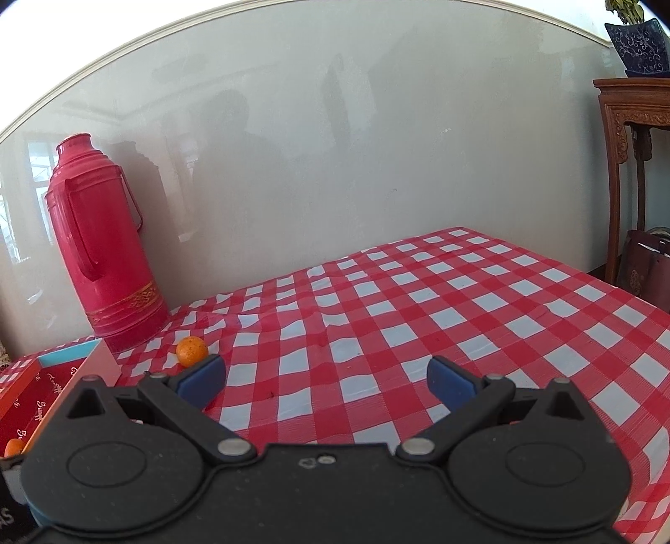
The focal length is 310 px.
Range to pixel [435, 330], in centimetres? 30.4 centimetres
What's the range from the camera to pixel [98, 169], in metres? 0.364 metres
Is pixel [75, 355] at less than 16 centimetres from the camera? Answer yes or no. No
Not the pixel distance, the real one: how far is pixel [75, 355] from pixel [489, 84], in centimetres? 95.0 centimetres
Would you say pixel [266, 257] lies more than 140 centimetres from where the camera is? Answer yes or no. No
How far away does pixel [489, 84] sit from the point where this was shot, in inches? 21.0 inches
